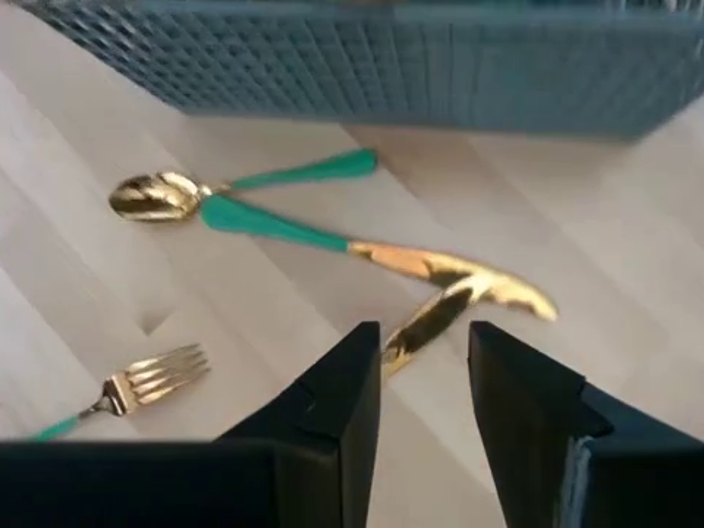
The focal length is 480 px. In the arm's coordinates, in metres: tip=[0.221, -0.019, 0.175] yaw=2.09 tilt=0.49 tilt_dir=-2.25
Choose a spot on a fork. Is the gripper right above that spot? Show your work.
Fork: pixel (159, 374)
Going straight down, the gripper lands at: (457, 320)
Gap right in the image ≈ -0.193 m
Gap up in the image ≈ -0.038 m
Image right, in the arm's axes = (cos(yaw), sin(yaw)) = (cos(2.09), sin(2.09)) = (-0.496, 0.868)
Image up, in the arm's axes = (-sin(yaw), cos(yaw)) = (-0.868, -0.496)
Move = gap right × image right + gap up × image up = -0.193 × (-0.496, 0.868) + (-0.038) × (-0.868, -0.496) = (0.129, -0.149) m
New position = tip + move = (0.221, -0.019) + (0.129, -0.149) = (0.350, -0.168) m
Distance to move = √(0.129² + (-0.149)²) = 0.197 m
Lined up (within 0.02 m)? 0.197 ≥ 0.02, so no
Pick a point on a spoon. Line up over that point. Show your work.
Spoon: pixel (159, 197)
Going straight down, the gripper lands at: (457, 320)
Gap right in the image ≈ -0.191 m
Gap up in the image ≈ 0.077 m
Image right, in the arm's axes = (cos(yaw), sin(yaw)) = (cos(2.09), sin(2.09)) = (-0.496, 0.868)
Image up, in the arm's axes = (-sin(yaw), cos(yaw)) = (-0.868, -0.496)
Move = gap right × image right + gap up × image up = -0.191 × (-0.496, 0.868) + 0.077 × (-0.868, -0.496) = (0.028, -0.204) m
New position = tip + move = (0.221, -0.019) + (0.028, -0.204) = (0.249, -0.223) m
Distance to move = √(0.028² + (-0.204)²) = 0.206 m
Lined up before moving (within 0.02 m)? 0.206 ≥ 0.02, so no
